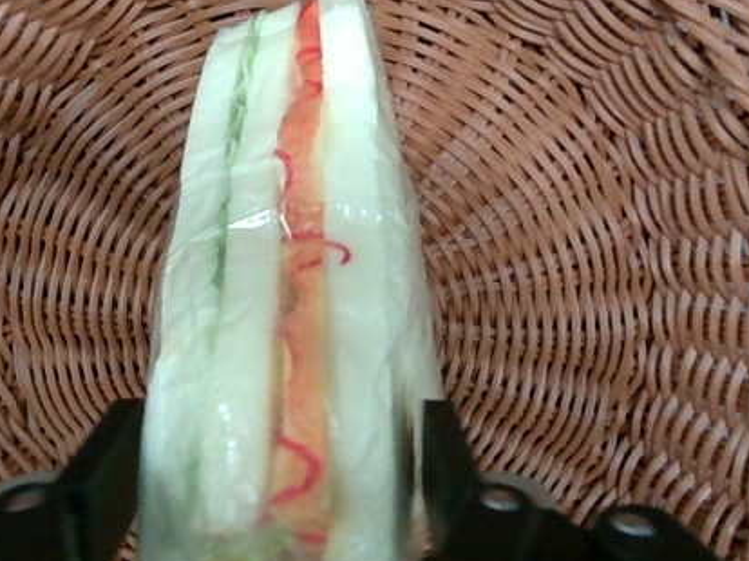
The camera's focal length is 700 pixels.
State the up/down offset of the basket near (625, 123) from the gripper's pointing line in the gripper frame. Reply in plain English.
Offset is 6.8 cm up.
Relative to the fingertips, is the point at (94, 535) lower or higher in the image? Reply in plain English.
In the image, the point at (94, 535) appears lower than the fingertips.
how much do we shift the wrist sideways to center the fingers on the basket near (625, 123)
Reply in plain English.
It's 9.8 cm right.
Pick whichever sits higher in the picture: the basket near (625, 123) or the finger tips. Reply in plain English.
The basket near (625, 123) is higher in the picture.
